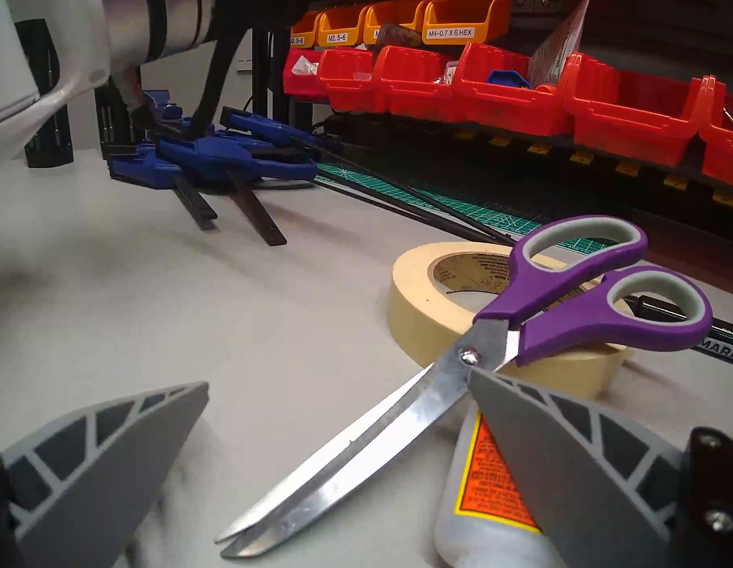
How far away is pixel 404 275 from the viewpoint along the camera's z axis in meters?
0.187

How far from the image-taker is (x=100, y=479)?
0.063 meters

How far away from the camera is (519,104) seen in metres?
0.322

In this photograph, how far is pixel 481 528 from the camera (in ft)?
0.273

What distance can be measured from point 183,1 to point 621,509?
0.242 m

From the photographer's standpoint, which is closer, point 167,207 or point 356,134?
point 167,207

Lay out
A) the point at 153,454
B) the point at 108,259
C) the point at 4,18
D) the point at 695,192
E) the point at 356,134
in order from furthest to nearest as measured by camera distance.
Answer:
1. the point at 356,134
2. the point at 695,192
3. the point at 108,259
4. the point at 4,18
5. the point at 153,454

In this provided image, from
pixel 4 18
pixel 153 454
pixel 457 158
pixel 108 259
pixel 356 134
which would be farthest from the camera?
pixel 356 134

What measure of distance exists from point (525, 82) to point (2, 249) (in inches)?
17.93

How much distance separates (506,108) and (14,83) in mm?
353

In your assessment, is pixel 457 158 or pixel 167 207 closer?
pixel 167 207

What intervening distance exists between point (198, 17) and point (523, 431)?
226 mm

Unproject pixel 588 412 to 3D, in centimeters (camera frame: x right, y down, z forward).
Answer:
(4.7, 2.7, 7.9)

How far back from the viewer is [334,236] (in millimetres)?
295

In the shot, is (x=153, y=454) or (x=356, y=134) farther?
(x=356, y=134)

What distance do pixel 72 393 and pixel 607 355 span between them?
0.657 ft

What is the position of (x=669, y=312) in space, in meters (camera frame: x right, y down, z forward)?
(0.167, 0.015, 0.199)

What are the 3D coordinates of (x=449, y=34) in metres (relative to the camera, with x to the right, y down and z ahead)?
(0.104, -0.302, 0.444)

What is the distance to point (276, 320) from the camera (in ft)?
0.609

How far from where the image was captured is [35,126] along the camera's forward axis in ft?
0.473

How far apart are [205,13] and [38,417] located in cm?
20.0

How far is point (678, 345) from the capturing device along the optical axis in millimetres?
116

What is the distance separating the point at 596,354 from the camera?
14.0 centimetres
